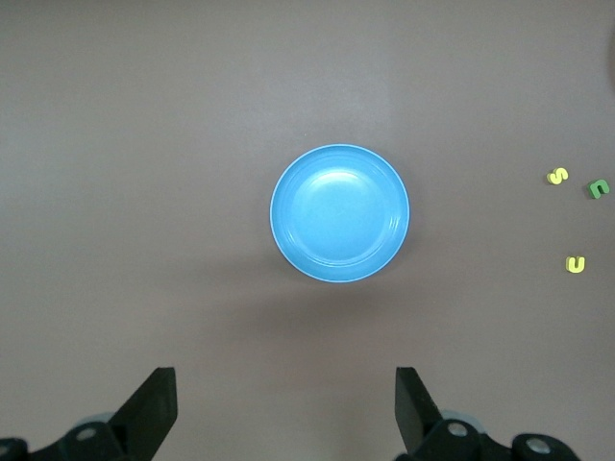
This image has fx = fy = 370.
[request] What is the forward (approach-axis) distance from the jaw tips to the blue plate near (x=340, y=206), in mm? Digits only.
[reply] 387
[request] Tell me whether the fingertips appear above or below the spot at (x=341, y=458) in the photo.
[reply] above
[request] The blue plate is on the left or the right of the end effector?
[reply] right
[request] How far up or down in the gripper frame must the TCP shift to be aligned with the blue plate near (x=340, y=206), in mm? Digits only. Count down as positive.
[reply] -71
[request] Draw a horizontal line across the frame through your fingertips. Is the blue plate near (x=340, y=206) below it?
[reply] no
